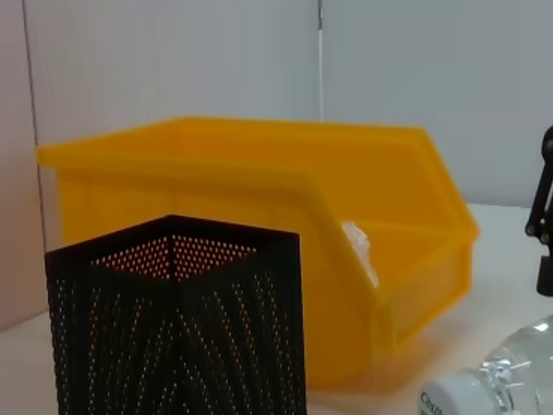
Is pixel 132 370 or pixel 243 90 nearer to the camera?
pixel 132 370

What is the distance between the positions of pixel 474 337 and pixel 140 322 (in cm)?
27.4

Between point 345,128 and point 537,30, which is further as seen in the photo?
point 537,30

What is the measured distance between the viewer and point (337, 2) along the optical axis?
888 mm

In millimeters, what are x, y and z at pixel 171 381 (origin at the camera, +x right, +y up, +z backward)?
(-36, -59, -314)

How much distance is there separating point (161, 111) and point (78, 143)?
17.0cm

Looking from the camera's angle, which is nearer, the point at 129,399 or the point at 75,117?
the point at 129,399

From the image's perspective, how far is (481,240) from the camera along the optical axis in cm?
73.3

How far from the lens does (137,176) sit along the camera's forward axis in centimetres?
48.1

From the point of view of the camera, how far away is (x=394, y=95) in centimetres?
88.0

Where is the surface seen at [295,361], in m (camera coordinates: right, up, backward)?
(0.008, -0.060, -0.358)

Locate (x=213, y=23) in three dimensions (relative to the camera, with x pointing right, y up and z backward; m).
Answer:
(-0.052, 0.152, -0.746)

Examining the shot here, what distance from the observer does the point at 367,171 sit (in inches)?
21.46

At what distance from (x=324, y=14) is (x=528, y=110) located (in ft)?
0.719

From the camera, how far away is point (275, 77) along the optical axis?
2.748 feet

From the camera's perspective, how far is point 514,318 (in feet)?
1.844

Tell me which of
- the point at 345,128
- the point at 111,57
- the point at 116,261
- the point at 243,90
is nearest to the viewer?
the point at 116,261

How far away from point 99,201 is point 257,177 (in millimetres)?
109

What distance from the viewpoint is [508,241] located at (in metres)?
0.726

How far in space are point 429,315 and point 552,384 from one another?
0.364ft

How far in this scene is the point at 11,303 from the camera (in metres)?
0.578

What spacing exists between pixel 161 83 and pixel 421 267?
0.993ft

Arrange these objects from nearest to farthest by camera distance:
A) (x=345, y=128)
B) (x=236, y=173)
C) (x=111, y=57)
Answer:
(x=236, y=173)
(x=345, y=128)
(x=111, y=57)
